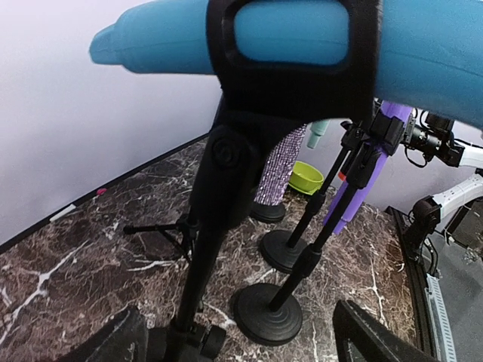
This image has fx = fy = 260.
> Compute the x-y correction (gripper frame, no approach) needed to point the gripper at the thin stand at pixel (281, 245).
right: 0.083 m and down: 0.218 m
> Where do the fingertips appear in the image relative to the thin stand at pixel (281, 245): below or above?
below
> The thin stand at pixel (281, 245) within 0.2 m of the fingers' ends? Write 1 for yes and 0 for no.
0
